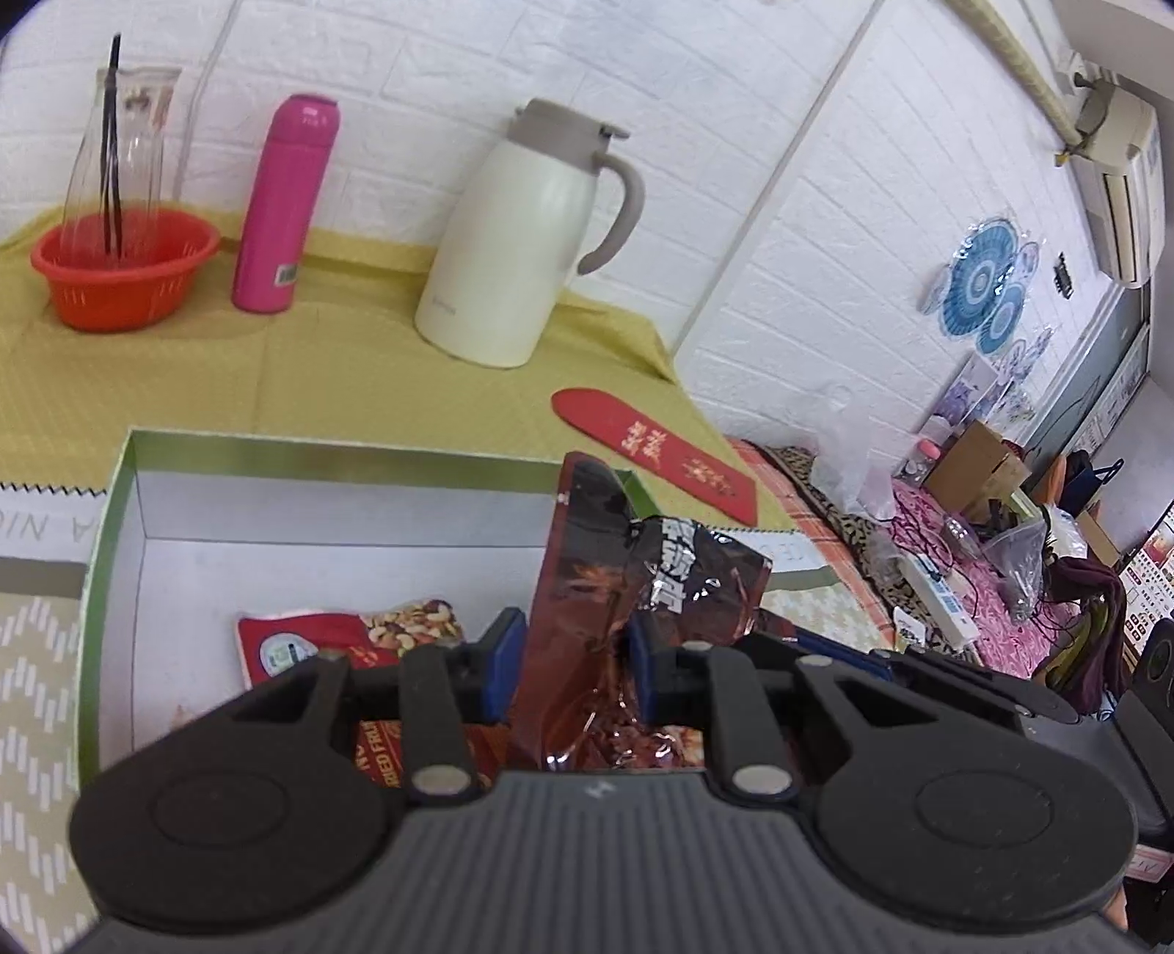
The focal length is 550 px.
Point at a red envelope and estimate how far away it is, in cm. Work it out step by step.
Pixel: (653, 455)
Edge pixels: (557, 391), (757, 507)
Span in pixels = sqrt((757 - 557)^2 + (507 - 391)^2) = 231 px
Physical span: about 23.0 cm
Depth = focal length * physical span / span in pixels = 550 * 23.0 / 231 = 54.8 cm
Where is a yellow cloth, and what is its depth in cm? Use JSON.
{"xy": [331, 368], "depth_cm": 39.1}
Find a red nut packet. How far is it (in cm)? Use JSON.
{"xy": [344, 635], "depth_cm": 21.9}
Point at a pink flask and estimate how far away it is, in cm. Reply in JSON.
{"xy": [285, 202], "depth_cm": 35.3}
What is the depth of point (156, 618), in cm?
17.8
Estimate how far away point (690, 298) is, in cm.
71.1
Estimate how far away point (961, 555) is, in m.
1.015
